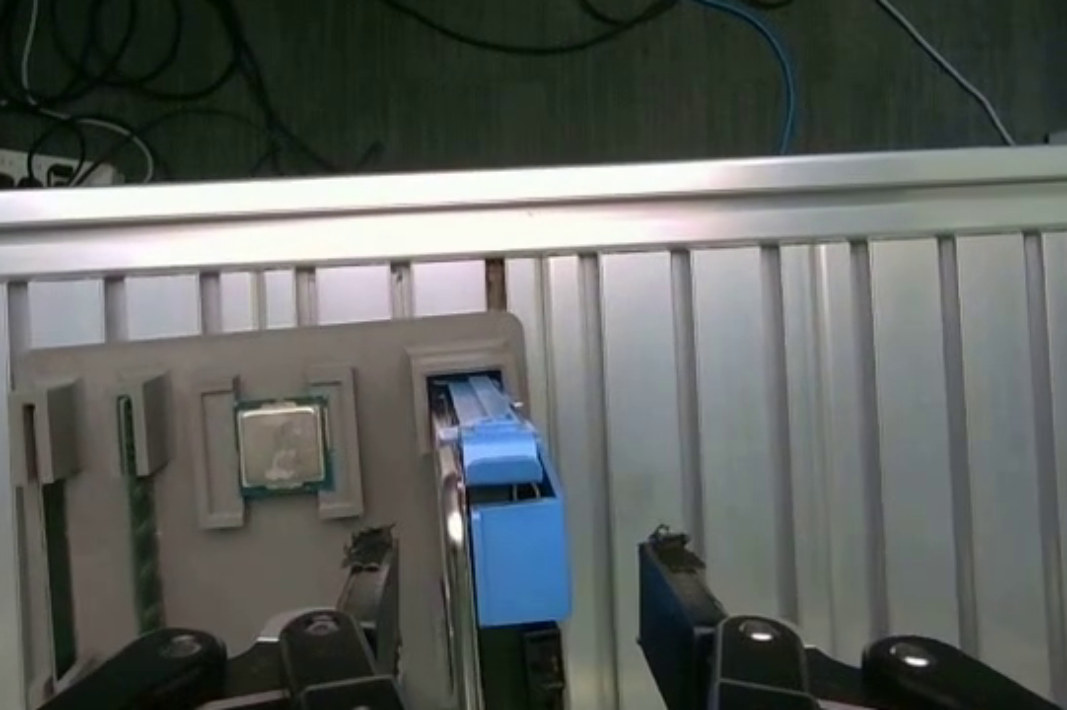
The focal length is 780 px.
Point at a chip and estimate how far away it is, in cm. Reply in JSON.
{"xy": [283, 442], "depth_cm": 30.2}
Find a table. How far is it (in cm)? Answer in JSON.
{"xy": [807, 367], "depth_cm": 33.3}
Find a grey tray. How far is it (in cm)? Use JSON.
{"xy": [217, 367], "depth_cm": 31.2}
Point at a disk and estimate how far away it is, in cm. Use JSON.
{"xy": [505, 519], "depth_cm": 16.8}
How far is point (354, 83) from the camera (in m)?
1.141
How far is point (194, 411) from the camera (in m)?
0.304
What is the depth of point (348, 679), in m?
0.095
